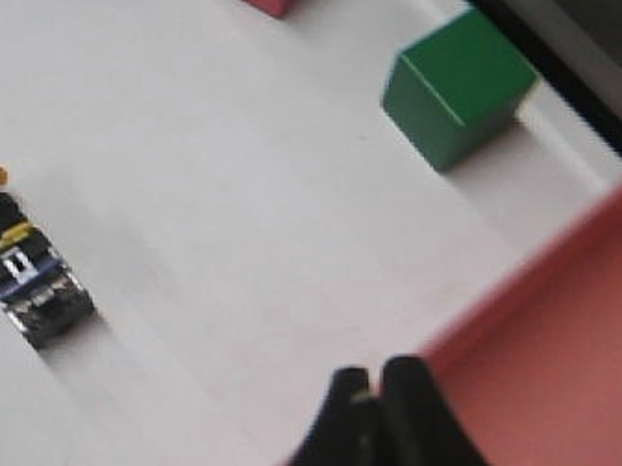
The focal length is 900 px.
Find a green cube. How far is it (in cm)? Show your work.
Pixel: (460, 84)
Edge pixels: (404, 131), (509, 43)
Span in the image = √((509 - 404)² + (131 - 43)²) = 137 px
Actual span ≈ 6.1 cm
Distance = focal length × actual span / span in the image = 900 × 6.1 / 137 = 40.1 cm
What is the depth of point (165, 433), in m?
0.360
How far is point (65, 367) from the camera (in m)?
0.364
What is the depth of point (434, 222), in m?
0.412
